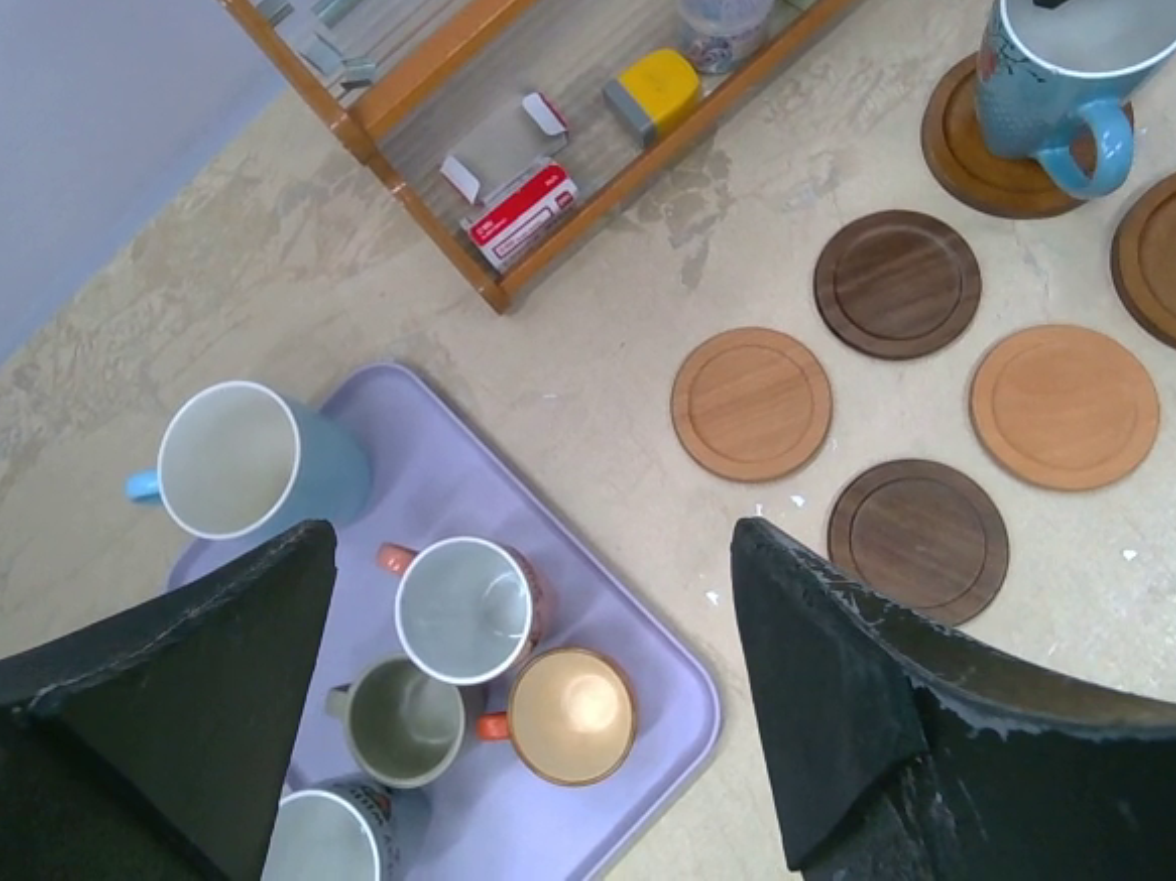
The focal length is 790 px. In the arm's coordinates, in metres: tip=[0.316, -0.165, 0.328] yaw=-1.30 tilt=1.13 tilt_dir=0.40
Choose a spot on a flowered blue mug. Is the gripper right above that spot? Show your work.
Flowered blue mug: pixel (1029, 85)
Where the gripper would land: (691, 598)
Error right in the image: about 0.177 m
Error up in the image: about 0.228 m
Image right, in the arm's axes = (cos(yaw), sin(yaw)) = (cos(-1.30), sin(-1.30)) = (0.267, -0.964)
Image up, in the arm's axes = (-sin(yaw), cos(yaw)) = (0.964, 0.267)
Move = error right * image right + error up * image up = 0.177 * (0.267, -0.964) + 0.228 * (0.964, 0.267) = (0.267, -0.110) m
Target = tip + move = (0.316, -0.165) + (0.267, -0.110) = (0.583, -0.275) m
Distance to move = sqrt(0.267^2 + (-0.110)^2) = 0.289 m
Lined up (within 0.02 m)? 0.289 >= 0.02, so no
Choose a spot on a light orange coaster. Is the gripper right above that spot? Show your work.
Light orange coaster: pixel (1064, 406)
Where the gripper would land: (691, 598)
Error right in the image: about 0.201 m
Error up in the image: about 0.096 m
Image right, in the arm's axes = (cos(yaw), sin(yaw)) = (cos(-1.30), sin(-1.30)) = (0.267, -0.964)
Image up, in the arm's axes = (-sin(yaw), cos(yaw)) = (0.964, 0.267)
Move = error right * image right + error up * image up = 0.201 * (0.267, -0.964) + 0.096 * (0.964, 0.267) = (0.146, -0.168) m
Target = tip + move = (0.316, -0.165) + (0.146, -0.168) = (0.462, -0.333) m
Distance to move = sqrt(0.146^2 + (-0.168)^2) = 0.223 m
Lined up (within 0.02 m)? 0.223 >= 0.02, so no
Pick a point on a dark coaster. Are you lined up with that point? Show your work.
Dark coaster: pixel (898, 277)
Where the gripper would land: (691, 598)
Error right in the image: about 0.126 m
Error up in the image: about 0.177 m
Image right, in the arm's axes = (cos(yaw), sin(yaw)) = (cos(-1.30), sin(-1.30)) = (0.267, -0.964)
Image up, in the arm's axes = (-sin(yaw), cos(yaw)) = (0.964, 0.267)
Move = error right * image right + error up * image up = 0.126 * (0.267, -0.964) + 0.177 * (0.964, 0.267) = (0.204, -0.074) m
Target = tip + move = (0.316, -0.165) + (0.204, -0.074) = (0.520, -0.239) m
Distance to move = sqrt(0.204^2 + (-0.074)^2) = 0.217 m
Lined up (within 0.02 m)? 0.217 >= 0.02, so no
